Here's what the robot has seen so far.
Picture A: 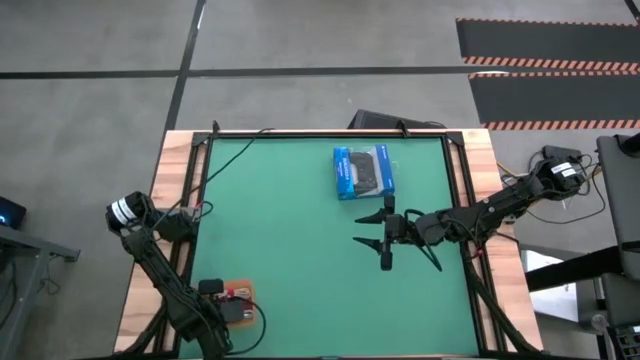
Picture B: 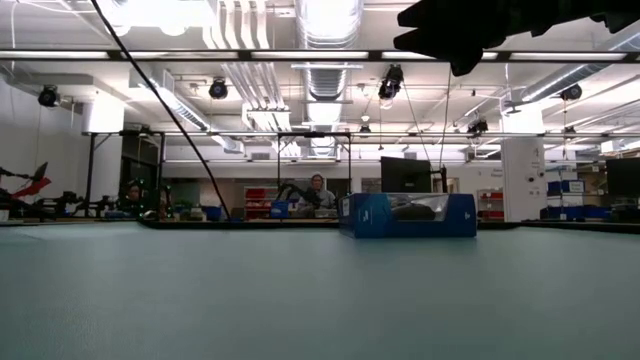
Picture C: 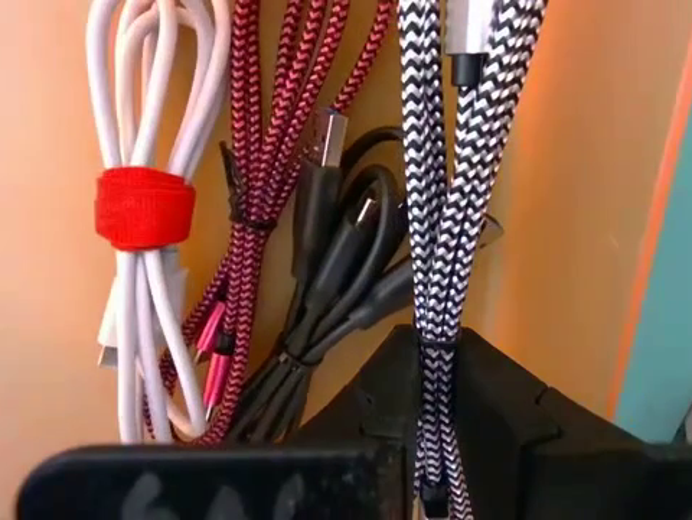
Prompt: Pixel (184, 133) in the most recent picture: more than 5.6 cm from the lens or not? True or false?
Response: True

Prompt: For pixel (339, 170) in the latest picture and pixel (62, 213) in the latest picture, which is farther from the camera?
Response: Pixel (62, 213) in the latest picture sits farther back.

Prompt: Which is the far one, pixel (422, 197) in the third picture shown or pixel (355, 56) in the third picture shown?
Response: Pixel (355, 56) in the third picture shown sits farther back.

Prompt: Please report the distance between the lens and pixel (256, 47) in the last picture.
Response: Roughly 11.7 cm from the viewpoint.

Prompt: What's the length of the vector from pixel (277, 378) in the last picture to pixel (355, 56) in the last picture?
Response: Best guess: 9.4 cm.

